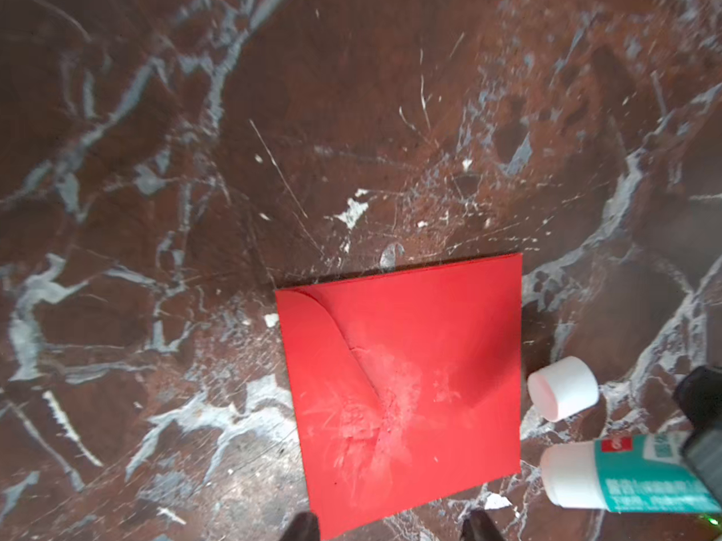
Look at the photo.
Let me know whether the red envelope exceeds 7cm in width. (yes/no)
yes
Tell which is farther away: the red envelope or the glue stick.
the red envelope
